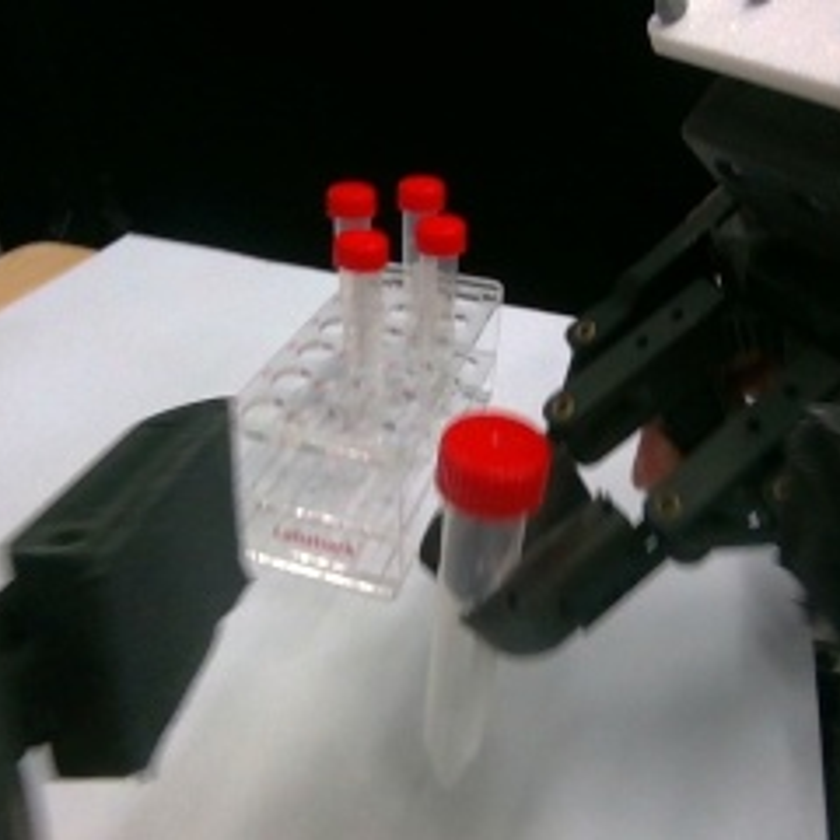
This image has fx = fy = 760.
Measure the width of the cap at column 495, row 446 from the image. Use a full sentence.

To grasp the cap at column 495, row 446, the gripper must open about 2.0 cm.

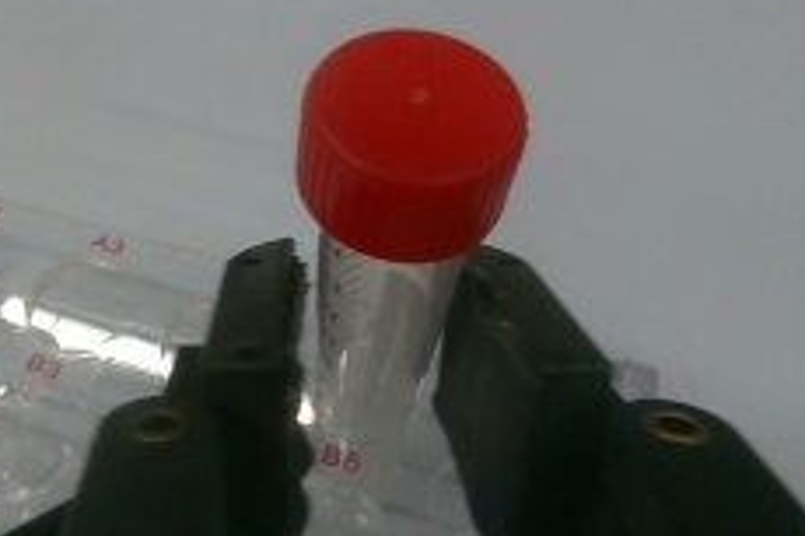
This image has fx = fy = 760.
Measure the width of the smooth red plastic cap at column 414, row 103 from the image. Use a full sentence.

To grasp the smooth red plastic cap at column 414, row 103, the gripper must open about 1.6 cm.

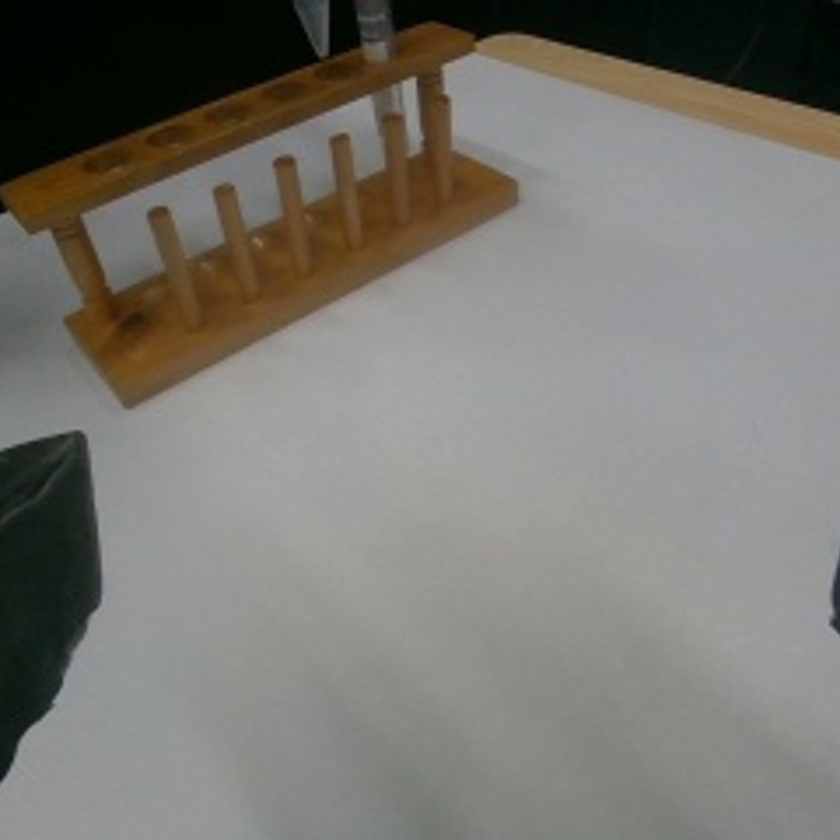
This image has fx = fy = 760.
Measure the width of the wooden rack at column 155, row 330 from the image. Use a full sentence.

To grasp the wooden rack at column 155, row 330, the gripper must open about 10.3 cm.

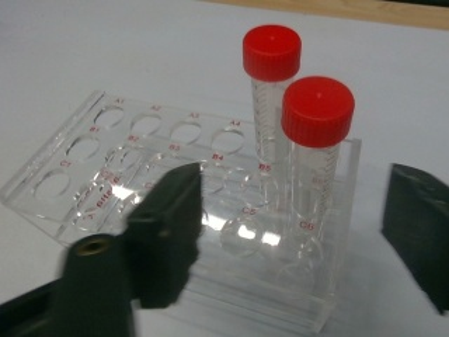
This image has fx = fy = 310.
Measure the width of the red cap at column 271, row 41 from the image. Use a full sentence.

To grasp the red cap at column 271, row 41, the gripper must open about 1.9 cm.

